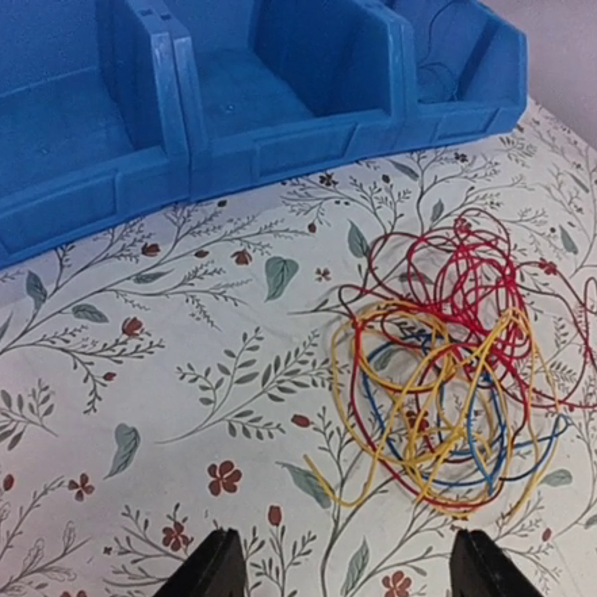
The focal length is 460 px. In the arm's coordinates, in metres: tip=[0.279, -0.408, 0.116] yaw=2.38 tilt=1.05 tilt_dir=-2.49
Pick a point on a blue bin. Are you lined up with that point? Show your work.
Blue bin: pixel (50, 127)
Spot straight below the gripper: (282, 569)
Gap right in the picture ≈ -0.206 m
Gap up in the picture ≈ 0.268 m
Picture right, in the arm's axes = (cos(yaw), sin(yaw)) = (cos(2.38), sin(2.38)) = (-0.724, 0.690)
Picture up, in the arm's axes = (-sin(yaw), cos(yaw)) = (-0.690, -0.724)
Move = gap right × picture right + gap up × picture up = -0.206 × (-0.724, 0.690) + 0.268 × (-0.690, -0.724) = (-0.036, -0.336) m
New position = tip + move = (0.279, -0.408) + (-0.036, -0.336) = (0.243, -0.744) m
Length of the move = √((-0.036)² + (-0.336)²) = 0.338 m
Lined up (within 0.02 m)? 0.338 ≥ 0.02, so no
